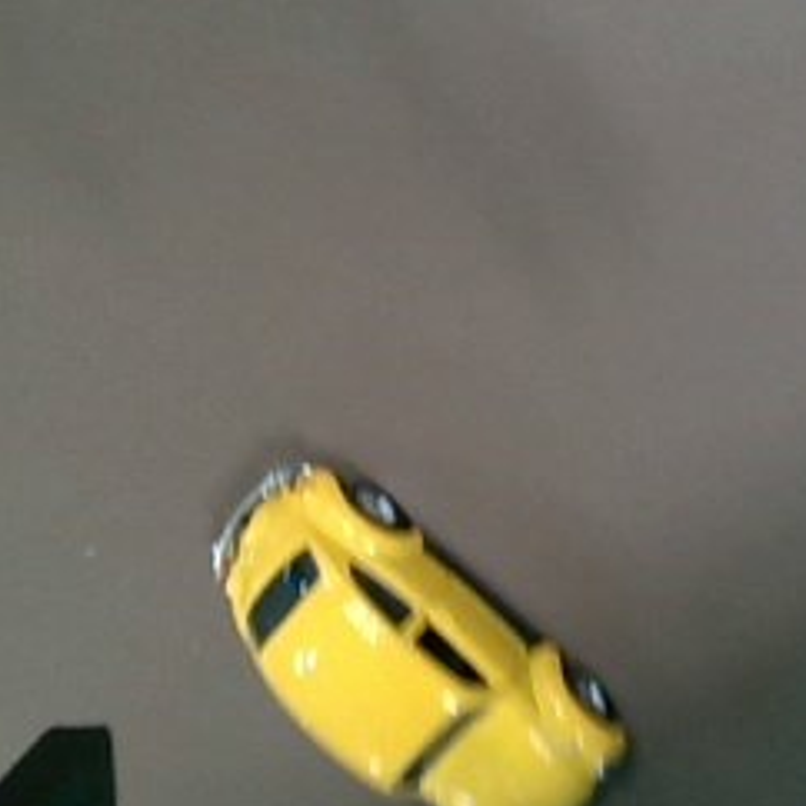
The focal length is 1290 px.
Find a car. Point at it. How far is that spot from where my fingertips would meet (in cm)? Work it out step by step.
Where the fingertips would meet: pixel (505, 764), depth ~ 16.4 cm
Car: pixel (414, 664), depth ~ 29.1 cm
Forward = object depth - fingertip depth = 29.1 - 16.4 = 12.7 cm
Right of the fingertips ~ -2.9 cm
Down from the fingertips ~ 2.4 cm
Distance = sqrt(forward**2 + right**2 + down**2) = sqrt(12.7**2 + (-2.9)**2 + 2.4**2) = 13.2 cm
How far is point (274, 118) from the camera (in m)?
0.31
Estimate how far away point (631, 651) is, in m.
0.32
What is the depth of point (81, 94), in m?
0.32
